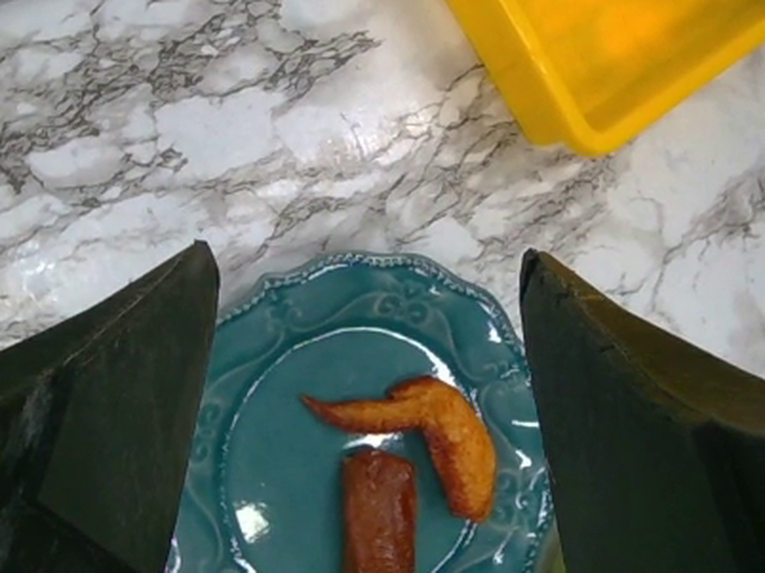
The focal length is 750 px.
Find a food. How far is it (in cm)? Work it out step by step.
Location: (379, 480)
Edges: (345, 534), (413, 534)
Size in pixels = 413 - 345 = 68 px
True size ≈ 3.2 cm
Distance = focal length × true size / size in pixels = 750 × 3.2 / 68 = 35.3 cm
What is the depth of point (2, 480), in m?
0.071
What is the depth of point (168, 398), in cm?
11.9
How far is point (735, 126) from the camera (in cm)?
49.2
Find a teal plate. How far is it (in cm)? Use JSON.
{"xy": [354, 324], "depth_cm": 36.7}
